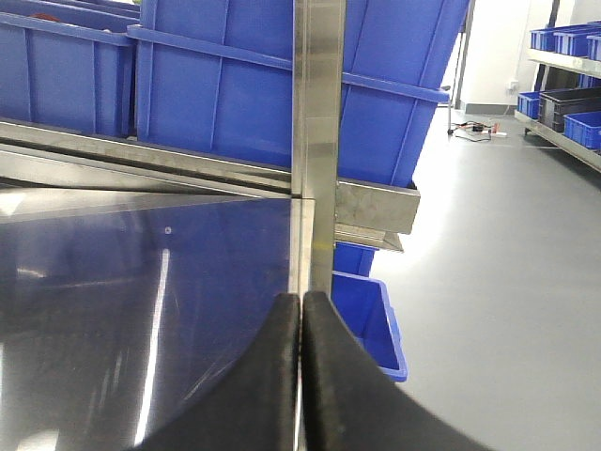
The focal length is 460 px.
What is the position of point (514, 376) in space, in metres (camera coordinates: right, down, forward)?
(0.664, 0.515, 1.457)

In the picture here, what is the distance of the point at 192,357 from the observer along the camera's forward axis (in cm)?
35.1

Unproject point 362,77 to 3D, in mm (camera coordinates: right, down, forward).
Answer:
(90, -190, 666)

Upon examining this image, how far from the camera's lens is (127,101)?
0.74 m

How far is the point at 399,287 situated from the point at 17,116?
60.02 inches

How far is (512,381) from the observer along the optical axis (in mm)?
1435

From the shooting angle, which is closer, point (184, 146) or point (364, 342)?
point (184, 146)

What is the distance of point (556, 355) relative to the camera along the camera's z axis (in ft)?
5.08

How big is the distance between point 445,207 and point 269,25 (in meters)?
2.26

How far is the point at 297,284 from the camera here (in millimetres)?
451

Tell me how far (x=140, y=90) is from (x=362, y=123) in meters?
0.34

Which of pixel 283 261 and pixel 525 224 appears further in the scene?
pixel 525 224

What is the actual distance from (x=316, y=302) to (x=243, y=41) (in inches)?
24.81

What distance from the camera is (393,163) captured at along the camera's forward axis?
72.6 cm

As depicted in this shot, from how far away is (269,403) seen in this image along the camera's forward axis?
0.228ft

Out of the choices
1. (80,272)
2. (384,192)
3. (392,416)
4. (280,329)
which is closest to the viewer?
(392,416)

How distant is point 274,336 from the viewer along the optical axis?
0.303 ft

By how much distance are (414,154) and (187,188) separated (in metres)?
0.35

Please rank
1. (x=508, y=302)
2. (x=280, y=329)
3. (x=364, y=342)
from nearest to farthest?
1. (x=280, y=329)
2. (x=364, y=342)
3. (x=508, y=302)

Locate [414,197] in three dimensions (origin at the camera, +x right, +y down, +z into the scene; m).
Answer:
(0.173, -0.019, 0.701)

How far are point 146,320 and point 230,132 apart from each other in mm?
399

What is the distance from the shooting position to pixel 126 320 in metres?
0.39

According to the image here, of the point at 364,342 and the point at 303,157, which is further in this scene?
the point at 364,342
